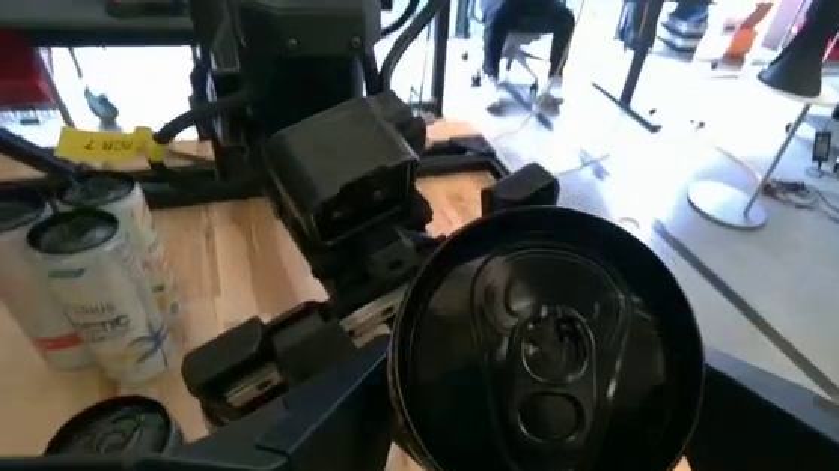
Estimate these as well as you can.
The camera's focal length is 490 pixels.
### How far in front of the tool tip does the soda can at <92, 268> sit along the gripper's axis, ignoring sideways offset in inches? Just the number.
9.1

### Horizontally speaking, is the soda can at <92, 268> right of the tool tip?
No

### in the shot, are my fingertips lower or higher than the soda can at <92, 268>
Lower

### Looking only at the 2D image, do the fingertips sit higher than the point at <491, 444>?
Yes

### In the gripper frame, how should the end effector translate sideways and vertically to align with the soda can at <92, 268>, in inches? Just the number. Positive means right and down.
(-11.8, 2.6)

